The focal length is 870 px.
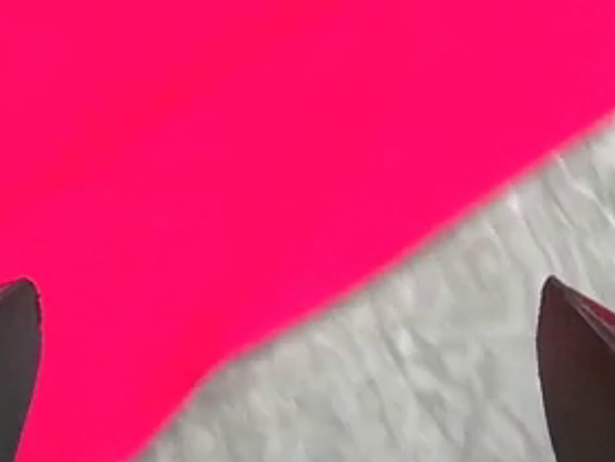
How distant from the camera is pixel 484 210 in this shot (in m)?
0.285

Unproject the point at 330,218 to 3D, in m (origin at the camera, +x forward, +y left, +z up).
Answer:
(0.270, -0.007, 0.004)

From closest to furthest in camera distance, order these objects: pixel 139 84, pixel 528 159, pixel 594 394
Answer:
pixel 594 394 < pixel 139 84 < pixel 528 159

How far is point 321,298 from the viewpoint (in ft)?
0.893

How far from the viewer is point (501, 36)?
0.276 meters

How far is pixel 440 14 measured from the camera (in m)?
0.271

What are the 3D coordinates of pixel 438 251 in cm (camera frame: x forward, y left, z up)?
(28.4, -4.3, -0.7)

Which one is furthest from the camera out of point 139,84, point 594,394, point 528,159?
point 528,159

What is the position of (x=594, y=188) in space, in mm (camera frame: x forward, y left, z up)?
(291, -97, 15)

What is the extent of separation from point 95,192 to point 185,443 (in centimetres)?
8.4

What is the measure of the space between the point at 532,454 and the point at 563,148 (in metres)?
0.105

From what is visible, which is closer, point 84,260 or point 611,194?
point 84,260

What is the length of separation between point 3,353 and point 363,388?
16.7cm

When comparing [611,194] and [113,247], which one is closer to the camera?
[113,247]

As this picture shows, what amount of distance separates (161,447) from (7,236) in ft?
0.266

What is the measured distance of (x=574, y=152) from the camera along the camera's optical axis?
289 mm

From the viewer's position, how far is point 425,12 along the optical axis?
0.270 m

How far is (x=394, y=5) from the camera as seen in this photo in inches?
10.56

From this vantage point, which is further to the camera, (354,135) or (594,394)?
(354,135)

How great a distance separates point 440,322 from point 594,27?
0.110m

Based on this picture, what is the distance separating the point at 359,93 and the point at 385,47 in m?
0.017

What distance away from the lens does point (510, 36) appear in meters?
0.276

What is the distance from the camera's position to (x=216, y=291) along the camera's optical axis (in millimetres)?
266
